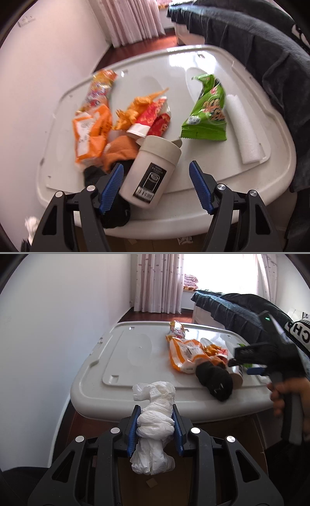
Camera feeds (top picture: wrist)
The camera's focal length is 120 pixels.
Give me the depth of the white foam tube at (244, 131). [inches] Answer: 5.4 inches
Is it the crushed red paper cup at (151, 118) or the point at (119, 213) that's closer to the camera? Answer: the point at (119, 213)
Say whether the green snack bag at (207, 114) sits closer to the lens than the orange wrapper at (91, 131) does. Reply YES or NO. Answer: YES
What's the distance to the beige cup at (151, 174) from the camera position in inches? Answer: 4.5 inches
Estimate the camera's range to the point at (148, 33). [inches] Answer: 50.3 inches
Quick one: depth of the point at (161, 84) in inches? Answer: 9.8 inches
Is the point at (219, 174) less than 10 inches out from the lens? Reply YES or NO. Answer: YES
